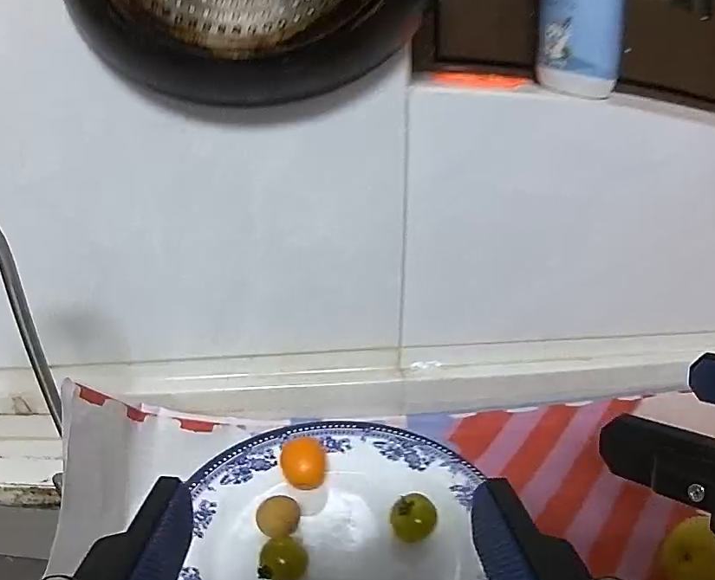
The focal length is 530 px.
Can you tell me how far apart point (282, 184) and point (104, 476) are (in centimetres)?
21.6

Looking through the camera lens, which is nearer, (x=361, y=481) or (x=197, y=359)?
(x=361, y=481)

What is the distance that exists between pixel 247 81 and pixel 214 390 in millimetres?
217

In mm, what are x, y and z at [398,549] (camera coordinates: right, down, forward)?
(26, 153, 290)

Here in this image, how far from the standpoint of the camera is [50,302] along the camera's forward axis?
0.343 m

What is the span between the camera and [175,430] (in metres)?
0.356

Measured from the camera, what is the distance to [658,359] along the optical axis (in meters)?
0.407

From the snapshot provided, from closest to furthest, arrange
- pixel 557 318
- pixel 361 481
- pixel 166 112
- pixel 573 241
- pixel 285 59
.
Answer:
pixel 285 59 < pixel 166 112 < pixel 361 481 < pixel 573 241 < pixel 557 318

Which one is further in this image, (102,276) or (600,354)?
(600,354)

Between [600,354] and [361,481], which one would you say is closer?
[361,481]

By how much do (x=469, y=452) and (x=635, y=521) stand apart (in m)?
0.134

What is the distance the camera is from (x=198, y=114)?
302 mm

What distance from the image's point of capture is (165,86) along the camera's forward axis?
0.278 meters

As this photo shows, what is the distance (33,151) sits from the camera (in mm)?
295

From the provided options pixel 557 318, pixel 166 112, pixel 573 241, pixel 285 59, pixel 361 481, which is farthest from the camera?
pixel 557 318

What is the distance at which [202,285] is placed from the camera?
351 mm

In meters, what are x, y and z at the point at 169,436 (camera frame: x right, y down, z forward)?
(-0.134, 0.103, 0.352)

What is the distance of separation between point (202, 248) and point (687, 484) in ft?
1.002

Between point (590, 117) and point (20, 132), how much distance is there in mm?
376

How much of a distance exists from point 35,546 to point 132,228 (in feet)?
0.774

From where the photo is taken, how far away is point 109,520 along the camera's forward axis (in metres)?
0.290

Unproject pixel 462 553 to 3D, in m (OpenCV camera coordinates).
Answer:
(0.064, 0.154, 0.283)

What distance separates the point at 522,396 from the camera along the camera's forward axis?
0.400 meters
